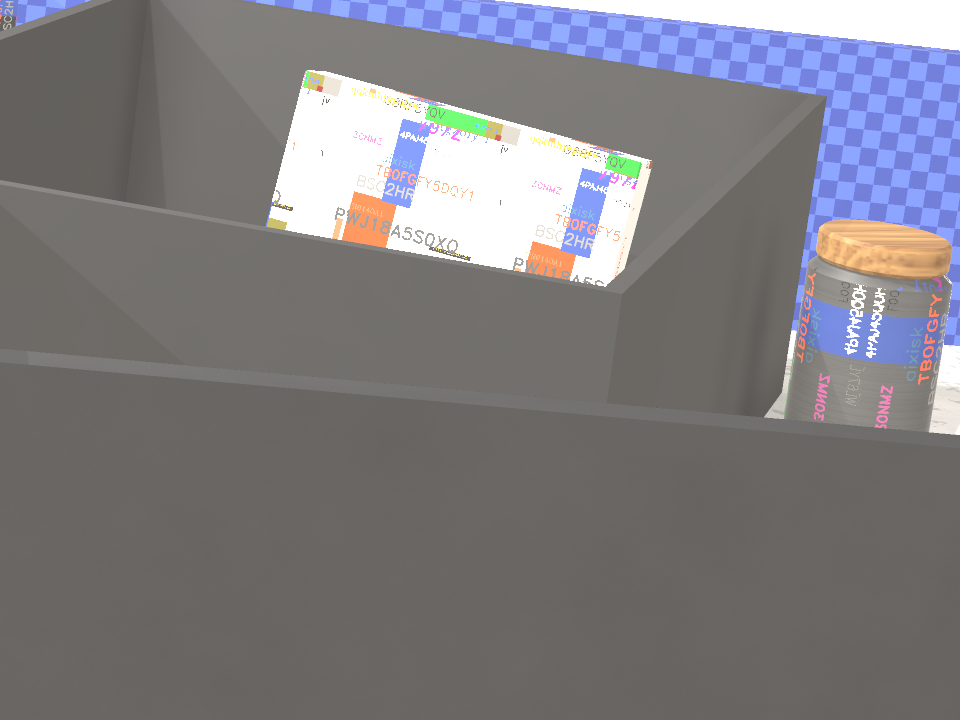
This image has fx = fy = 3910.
what depth is the jar at (871,327) at
Round it. -> 1.9 metres.
When you look at this picture and think about how far things are from the camera, which would you say is nearer, the box at (454,184) or the point at (942,704)? -> The point at (942,704).
From the camera, how far is the point at (214,135)? Round it. -> 2.2 metres.
Distance from camera: which is greater, the point at (660,326) or the point at (782,201)? -> The point at (782,201).
Give me the depth of the point at (504,178). Round it. -> 2.0 metres.
Could you estimate how far the point at (31,167) is from the camera? Round it. -> 2.1 metres.
Give me the depth of the point at (722,168). Round it. -> 2.2 metres.
Between the box at (454,184) and the point at (942,704), what's the distance? Round it. -> 0.6 metres.
